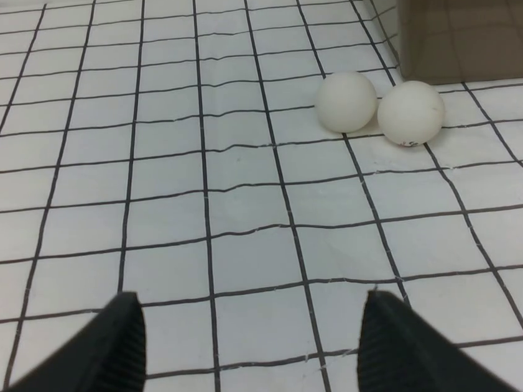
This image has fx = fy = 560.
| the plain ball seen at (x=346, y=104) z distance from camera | 0.36 metres |
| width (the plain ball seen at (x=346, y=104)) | 0.04 metres |
